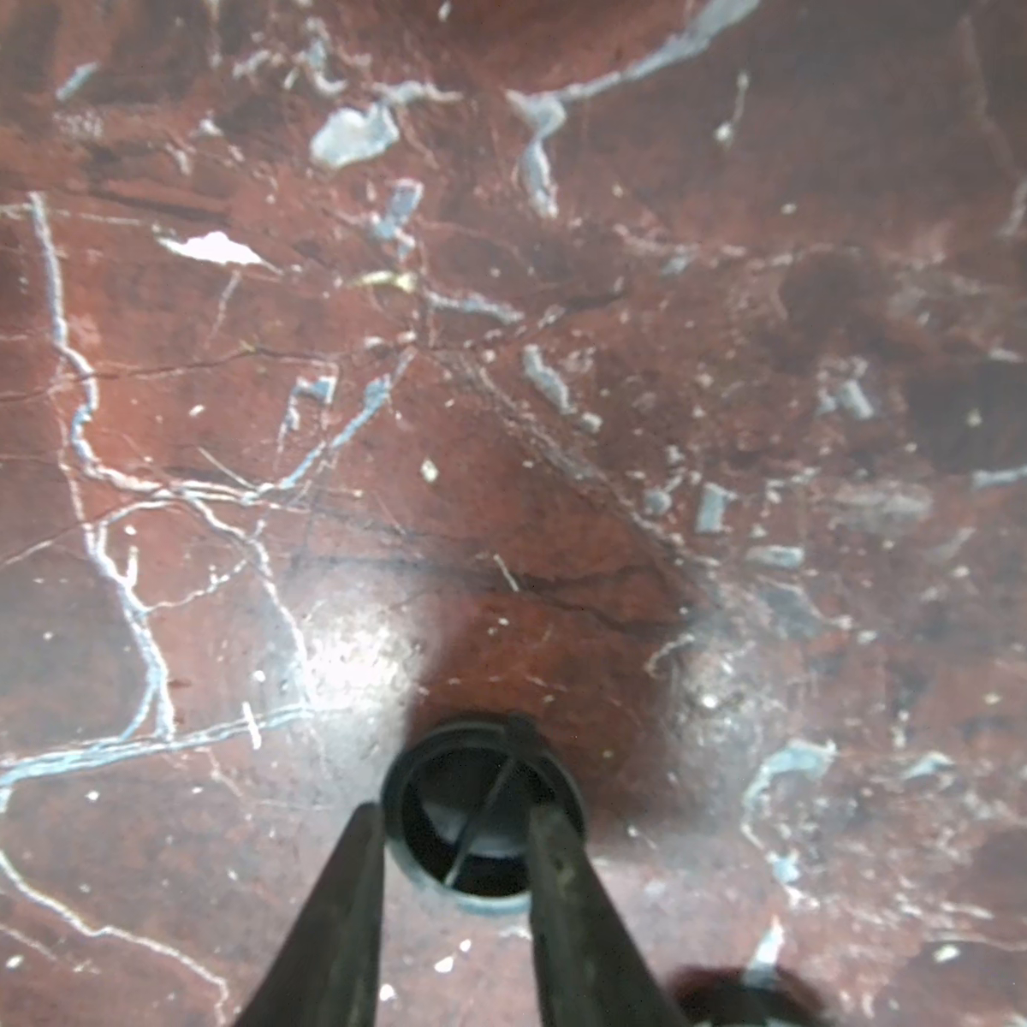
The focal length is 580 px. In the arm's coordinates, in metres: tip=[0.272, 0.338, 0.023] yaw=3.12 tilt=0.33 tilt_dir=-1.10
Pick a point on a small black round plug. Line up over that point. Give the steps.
Small black round plug: at (481, 808)
Spot straight below the gripper: (464, 797)
Error right in the picture ~ 0.004 m
Error up in the picture ~ -0.001 m
Picture right, in the arm's axes = (cos(yaw), sin(yaw)) = (cos(3.12), sin(3.12)) = (-1.000, 0.022)
Picture up, in the arm's axes = (-sin(yaw), cos(yaw)) = (-0.022, -1.000)
Move = error right * picture right + error up * picture up = 0.004 * (-1.000, 0.022) + (-0.001) * (-0.022, -1.000) = (-0.004, 0.001) m
New position = tip + move = (0.272, 0.338) + (-0.004, 0.001) = (0.268, 0.339) m
Distance to move = sqrt((-0.004)**2 + 0.001**2) = 0.004 m
Lined up already (within 0.02 m)? 0.004 < 0.02, so yes
